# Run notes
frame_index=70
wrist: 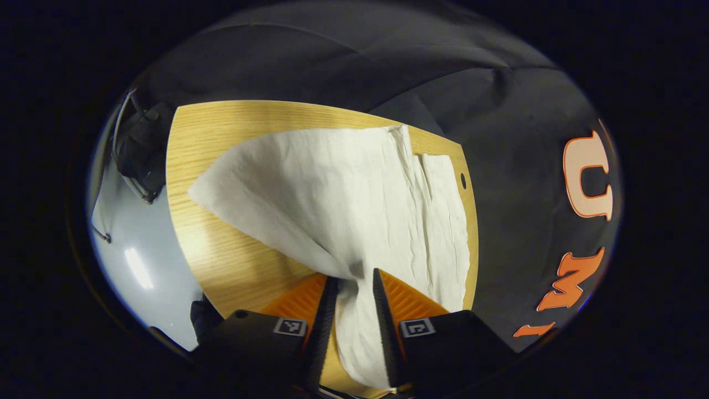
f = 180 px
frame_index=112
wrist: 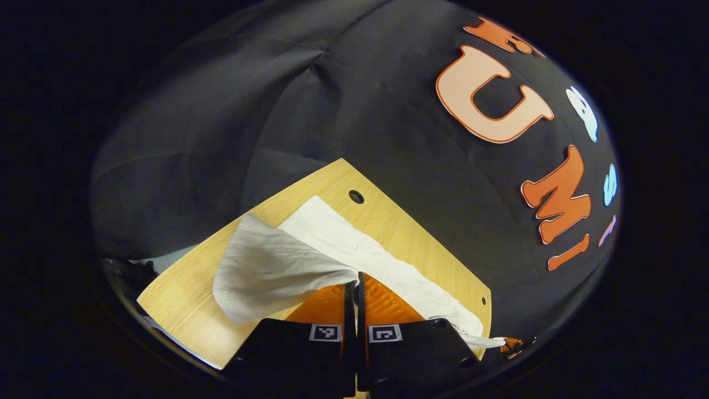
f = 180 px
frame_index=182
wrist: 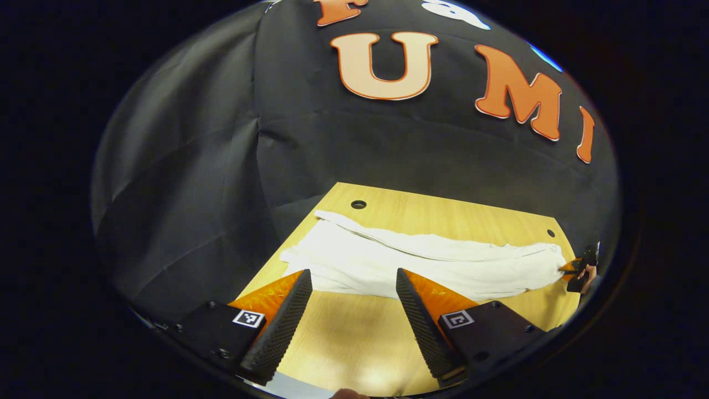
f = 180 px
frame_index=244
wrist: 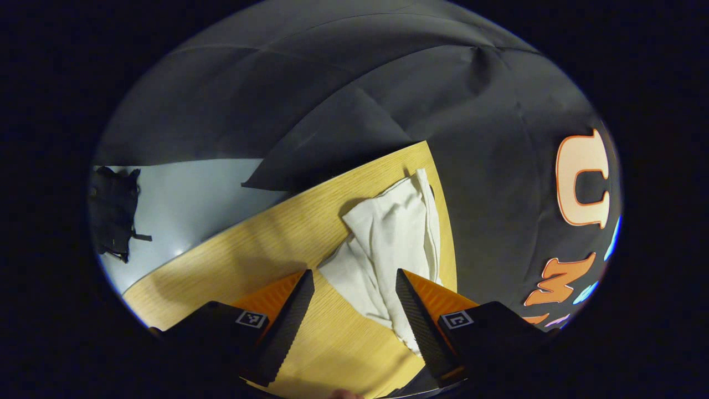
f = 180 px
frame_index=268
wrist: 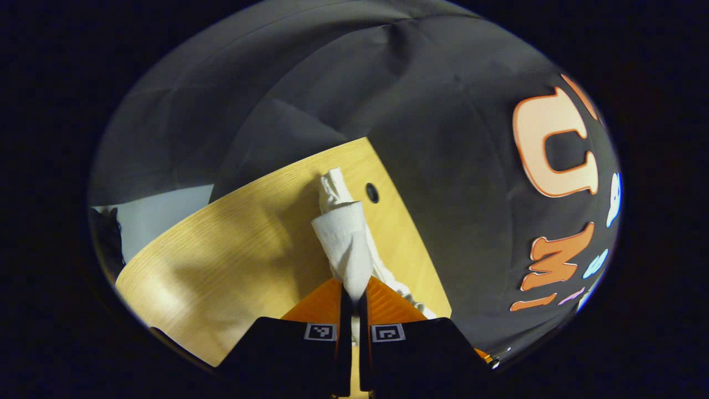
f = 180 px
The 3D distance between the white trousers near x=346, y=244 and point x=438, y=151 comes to seventeen inches.
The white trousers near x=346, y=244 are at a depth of five inches.
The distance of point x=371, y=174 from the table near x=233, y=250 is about sixteen inches.
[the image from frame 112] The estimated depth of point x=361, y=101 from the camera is nineteen inches.
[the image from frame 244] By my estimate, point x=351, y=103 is fifteen inches from the camera.
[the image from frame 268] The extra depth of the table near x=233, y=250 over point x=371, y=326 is four inches.
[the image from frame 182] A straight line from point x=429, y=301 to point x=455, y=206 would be twenty-five inches long.
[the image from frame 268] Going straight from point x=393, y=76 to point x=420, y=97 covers four inches.
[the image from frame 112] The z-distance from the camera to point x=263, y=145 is twenty-one inches.
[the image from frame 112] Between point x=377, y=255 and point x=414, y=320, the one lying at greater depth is point x=377, y=255.
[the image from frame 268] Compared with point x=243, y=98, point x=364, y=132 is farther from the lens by eight inches.
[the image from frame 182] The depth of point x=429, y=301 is three inches.
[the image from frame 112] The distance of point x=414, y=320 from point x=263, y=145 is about twenty-five inches.
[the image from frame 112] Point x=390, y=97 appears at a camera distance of eighteen inches.
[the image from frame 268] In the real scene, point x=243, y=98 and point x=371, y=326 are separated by twenty inches, point to point.
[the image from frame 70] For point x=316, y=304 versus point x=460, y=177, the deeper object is point x=460, y=177.
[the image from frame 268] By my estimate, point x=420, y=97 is fourteen inches from the camera.
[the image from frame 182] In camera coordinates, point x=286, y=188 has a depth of twenty-nine inches.
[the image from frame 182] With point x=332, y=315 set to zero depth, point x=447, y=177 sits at twelve inches.
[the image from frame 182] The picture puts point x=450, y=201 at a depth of twenty-six inches.
